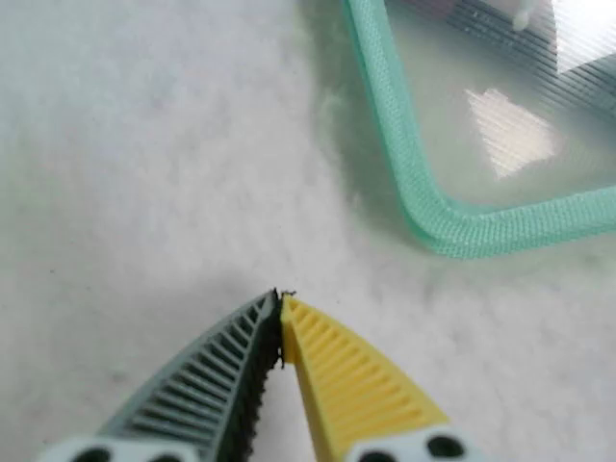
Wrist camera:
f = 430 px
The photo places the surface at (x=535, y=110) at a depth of 185 millimetres.
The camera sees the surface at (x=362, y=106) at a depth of 188 millimetres.
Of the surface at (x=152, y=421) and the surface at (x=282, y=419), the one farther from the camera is the surface at (x=282, y=419).
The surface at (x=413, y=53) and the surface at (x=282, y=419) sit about 165 millimetres from each other.
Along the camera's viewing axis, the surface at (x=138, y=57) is 194 millimetres out.
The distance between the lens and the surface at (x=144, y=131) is 189 millimetres.
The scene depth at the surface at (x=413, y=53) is 192 millimetres.
